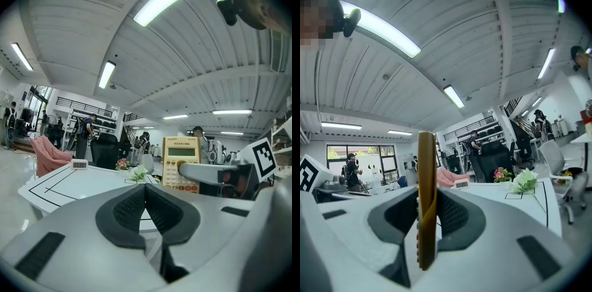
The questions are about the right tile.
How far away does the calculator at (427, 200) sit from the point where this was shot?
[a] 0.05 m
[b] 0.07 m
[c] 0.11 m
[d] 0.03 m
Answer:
b
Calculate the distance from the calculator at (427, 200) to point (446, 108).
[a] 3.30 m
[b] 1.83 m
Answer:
a
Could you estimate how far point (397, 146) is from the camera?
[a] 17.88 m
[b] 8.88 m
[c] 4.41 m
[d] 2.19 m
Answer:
c
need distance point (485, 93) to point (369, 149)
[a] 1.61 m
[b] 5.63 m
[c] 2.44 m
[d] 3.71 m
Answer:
b
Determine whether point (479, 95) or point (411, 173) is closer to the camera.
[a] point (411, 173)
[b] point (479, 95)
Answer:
b
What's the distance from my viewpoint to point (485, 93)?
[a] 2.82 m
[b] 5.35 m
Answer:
a
